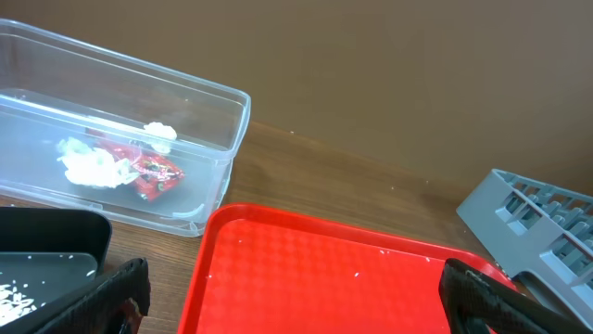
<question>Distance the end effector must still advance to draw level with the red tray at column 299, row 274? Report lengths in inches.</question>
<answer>6.5 in or so.</answer>
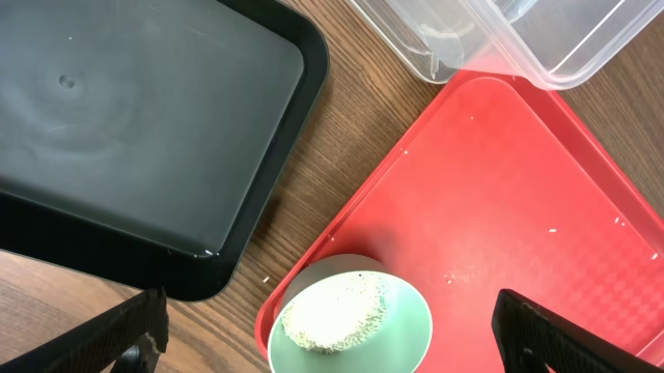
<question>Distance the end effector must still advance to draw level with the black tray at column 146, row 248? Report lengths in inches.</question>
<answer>4.7 in or so.</answer>
